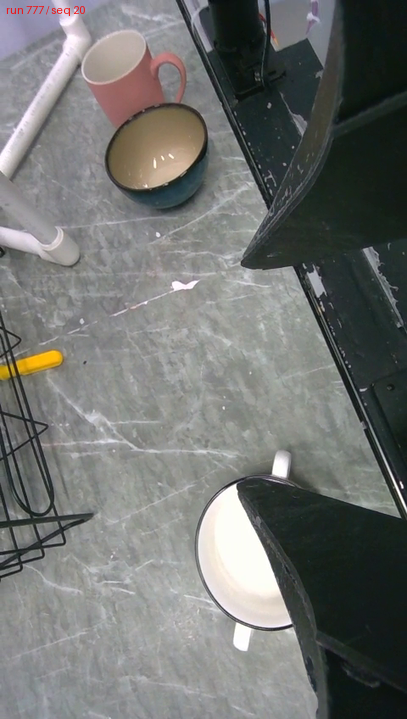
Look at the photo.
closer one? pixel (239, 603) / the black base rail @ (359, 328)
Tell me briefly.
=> Going with pixel (239, 603).
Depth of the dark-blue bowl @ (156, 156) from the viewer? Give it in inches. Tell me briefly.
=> About 17.9 inches.
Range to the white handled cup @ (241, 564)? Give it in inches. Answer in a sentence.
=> I'd say 12.1 inches.
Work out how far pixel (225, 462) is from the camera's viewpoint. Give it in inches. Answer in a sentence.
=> I'd say 14.0 inches.
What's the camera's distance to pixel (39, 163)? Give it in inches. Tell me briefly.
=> Close to 21.8 inches.
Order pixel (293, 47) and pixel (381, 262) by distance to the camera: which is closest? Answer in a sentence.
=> Pixel (381, 262) is closest.
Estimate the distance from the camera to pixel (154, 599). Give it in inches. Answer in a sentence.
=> The camera is 13.2 inches from pixel (154, 599).
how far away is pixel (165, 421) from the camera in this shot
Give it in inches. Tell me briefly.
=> Estimated at 15.1 inches.
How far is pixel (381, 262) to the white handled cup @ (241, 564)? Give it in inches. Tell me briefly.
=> Best guess: 12.4 inches.
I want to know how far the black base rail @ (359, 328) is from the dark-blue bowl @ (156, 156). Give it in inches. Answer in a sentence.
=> I get 12.8 inches.
